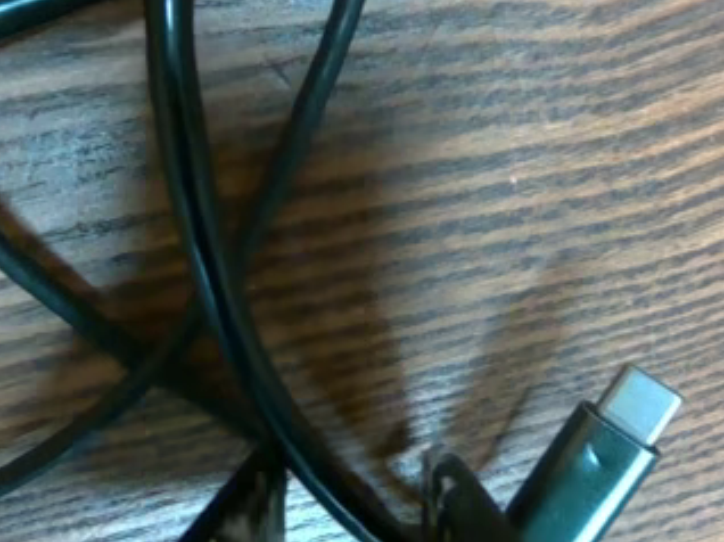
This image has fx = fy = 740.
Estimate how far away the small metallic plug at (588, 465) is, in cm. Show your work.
Physical size ≈ 1.1 cm
Opposite edges: (554, 441), (630, 496)
Size in the image = sqrt((630 - 554)^2 + (496 - 441)^2) = 94 px
Distance from the camera = focal length * physical size / size in the image = 740 * 1.1 / 94 = 8.7 cm
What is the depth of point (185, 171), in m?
0.090
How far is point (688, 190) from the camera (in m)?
0.106
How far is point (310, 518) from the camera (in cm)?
10.6
